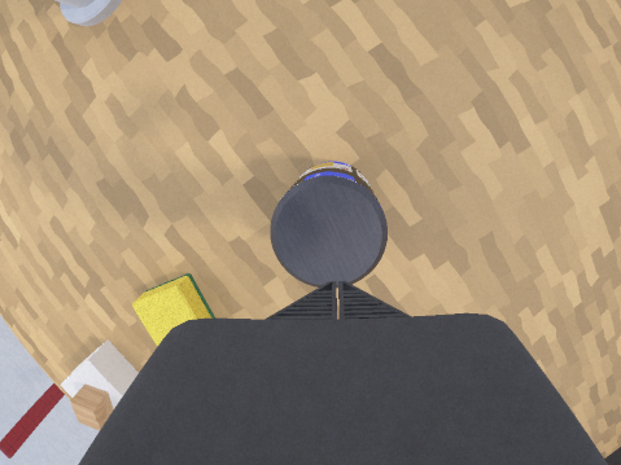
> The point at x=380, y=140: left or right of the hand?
Right
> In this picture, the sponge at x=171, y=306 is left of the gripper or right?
Left
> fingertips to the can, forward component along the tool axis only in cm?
7.5 cm
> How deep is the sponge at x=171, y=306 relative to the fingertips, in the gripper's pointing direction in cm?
15.2 cm
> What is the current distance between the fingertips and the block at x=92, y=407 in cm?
37.7 cm
